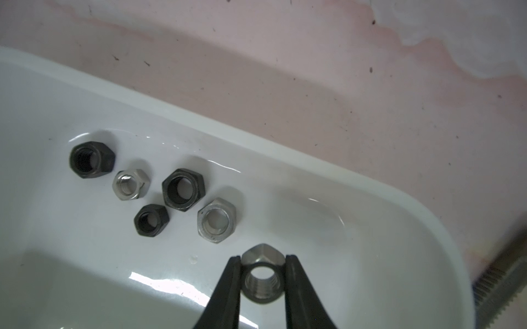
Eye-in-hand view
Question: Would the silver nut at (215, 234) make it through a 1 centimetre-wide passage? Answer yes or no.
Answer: no

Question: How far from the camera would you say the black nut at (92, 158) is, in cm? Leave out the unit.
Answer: 12.5

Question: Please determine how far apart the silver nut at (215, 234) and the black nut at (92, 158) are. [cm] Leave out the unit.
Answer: 9.6

